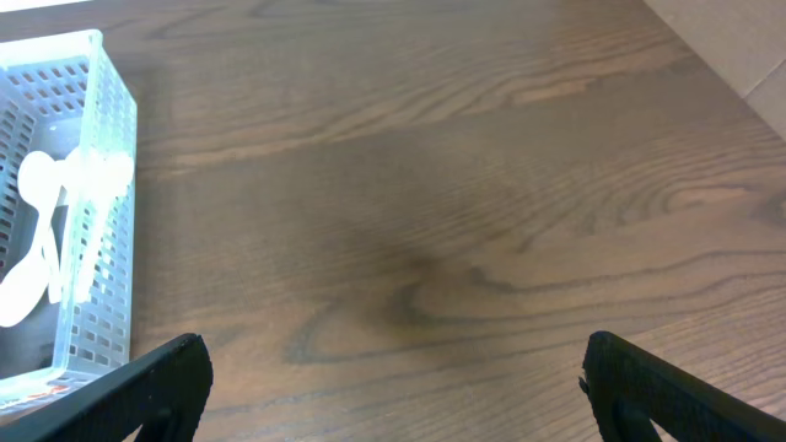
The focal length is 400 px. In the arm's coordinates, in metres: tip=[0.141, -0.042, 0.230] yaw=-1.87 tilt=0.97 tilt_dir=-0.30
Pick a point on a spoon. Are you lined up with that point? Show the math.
Spoon: pixel (26, 281)
Going straight down, the gripper lands at: (390, 428)
Error right in the image: about -0.317 m
Error up in the image: about 0.107 m
Image right, in the arm's axes = (cos(yaw), sin(yaw)) = (cos(-1.87), sin(-1.87)) = (-0.295, -0.956)
Image up, in the arm's axes = (-sin(yaw), cos(yaw)) = (0.956, -0.295)
Move = error right * image right + error up * image up = -0.317 * (-0.295, -0.956) + 0.107 * (0.956, -0.295) = (0.196, 0.271) m
New position = tip + move = (0.141, -0.042) + (0.196, 0.271) = (0.337, 0.229) m
Length of the move = sqrt(0.196^2 + 0.271^2) = 0.334 m
Lined up (within 0.02 m)? 0.334 >= 0.02, so no
